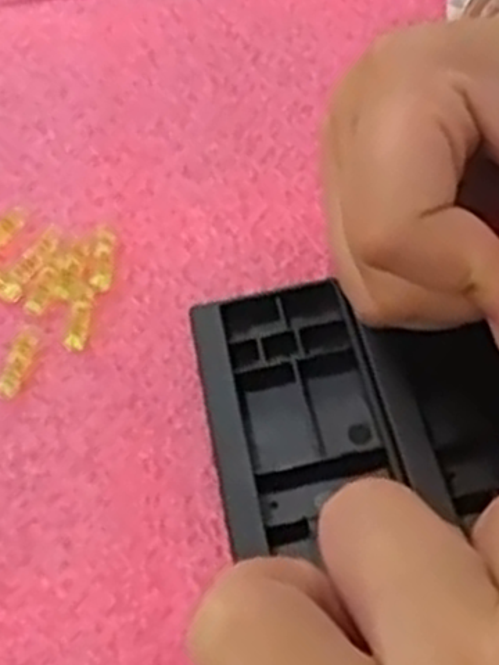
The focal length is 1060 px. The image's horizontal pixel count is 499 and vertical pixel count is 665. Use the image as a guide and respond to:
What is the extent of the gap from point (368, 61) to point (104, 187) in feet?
0.386

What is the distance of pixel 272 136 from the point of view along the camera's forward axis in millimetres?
344

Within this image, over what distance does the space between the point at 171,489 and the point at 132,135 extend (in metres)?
0.137

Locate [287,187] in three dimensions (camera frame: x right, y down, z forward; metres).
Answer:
(0.012, -0.045, 0.328)

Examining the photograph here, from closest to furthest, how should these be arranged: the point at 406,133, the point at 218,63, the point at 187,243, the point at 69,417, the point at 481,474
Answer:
the point at 406,133 → the point at 481,474 → the point at 69,417 → the point at 187,243 → the point at 218,63

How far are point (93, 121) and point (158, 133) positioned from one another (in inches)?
0.92

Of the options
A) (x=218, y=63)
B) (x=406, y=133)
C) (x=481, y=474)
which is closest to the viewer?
(x=406, y=133)

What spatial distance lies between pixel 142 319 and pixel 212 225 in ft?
0.134

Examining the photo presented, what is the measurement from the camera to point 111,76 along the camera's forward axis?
14.54 inches

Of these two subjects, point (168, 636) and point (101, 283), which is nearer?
point (168, 636)

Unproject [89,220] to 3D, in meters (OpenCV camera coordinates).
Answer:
(-0.050, -0.035, 0.328)

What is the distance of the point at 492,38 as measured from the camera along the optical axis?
0.806 feet

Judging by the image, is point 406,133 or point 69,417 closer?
point 406,133

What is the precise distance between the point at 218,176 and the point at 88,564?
0.437 ft

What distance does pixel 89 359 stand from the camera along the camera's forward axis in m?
0.295

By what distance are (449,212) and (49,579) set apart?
125mm

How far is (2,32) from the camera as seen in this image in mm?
396

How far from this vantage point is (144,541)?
259 mm

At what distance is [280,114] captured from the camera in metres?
0.352

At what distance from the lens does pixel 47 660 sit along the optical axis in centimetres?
24.4

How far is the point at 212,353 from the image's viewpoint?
0.283 metres

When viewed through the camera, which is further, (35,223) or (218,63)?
(218,63)

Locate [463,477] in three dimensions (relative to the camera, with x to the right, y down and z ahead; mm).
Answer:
(51, 34, 257)
